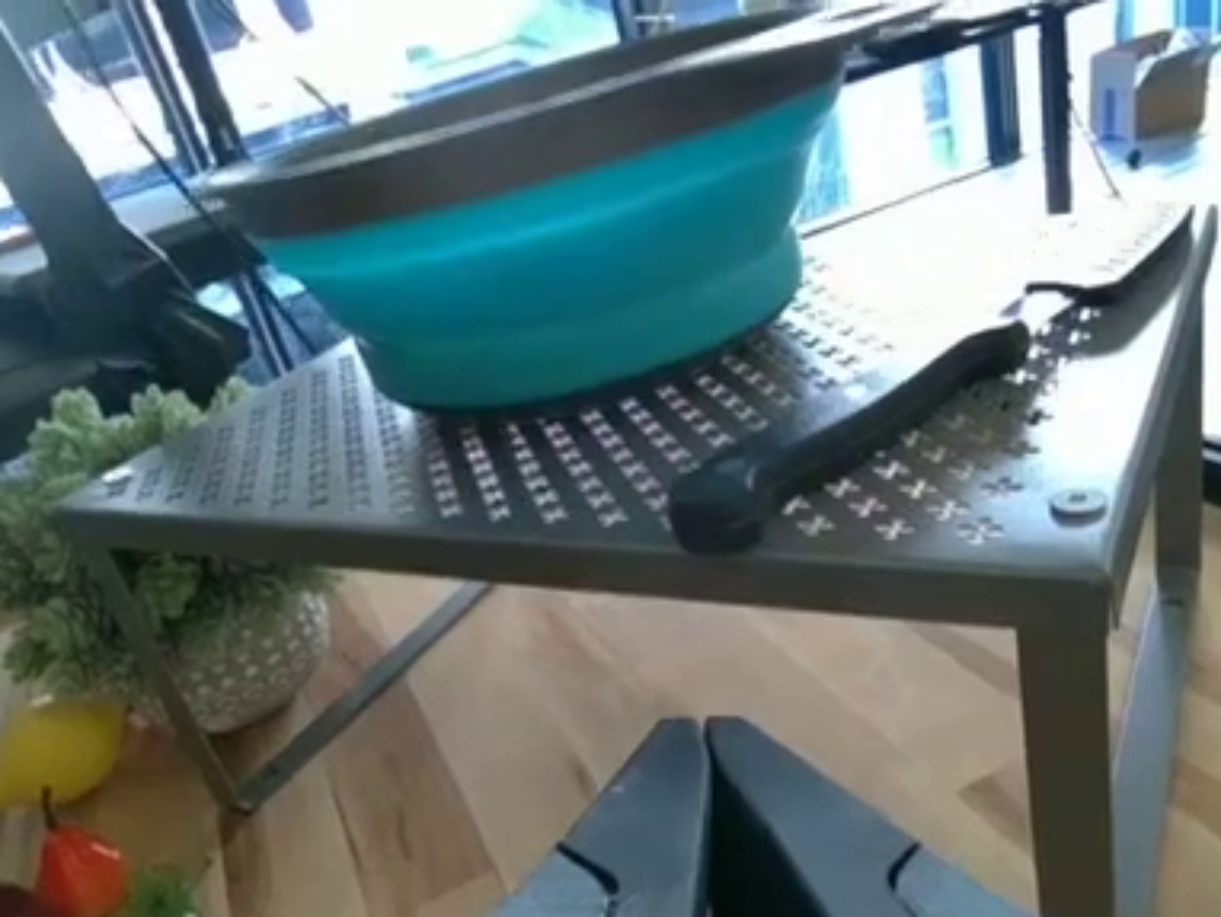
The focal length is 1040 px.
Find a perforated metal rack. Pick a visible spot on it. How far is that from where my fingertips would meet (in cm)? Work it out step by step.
Where the fingertips would meet: at (715, 751), depth: about 10.9 cm
Perforated metal rack: at (976, 528), depth: about 18.7 cm
Ahead = object depth - fingertip depth = 18.7 - 10.9 = 7.8 cm
Right of the fingertips: about 5.5 cm
Down from the fingertips: about -2.7 cm
Total distance = sqrt(ahead^2 + right^2 + down^2) = sqrt(7.8^2 + 5.5^2 + (-2.7)^2) = 9.9 cm
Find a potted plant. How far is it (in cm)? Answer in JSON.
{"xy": [238, 611], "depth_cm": 40.0}
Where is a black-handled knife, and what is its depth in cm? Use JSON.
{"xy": [736, 490], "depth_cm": 20.0}
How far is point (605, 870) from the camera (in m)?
0.07
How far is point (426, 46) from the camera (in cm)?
341.1
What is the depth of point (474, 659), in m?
0.46
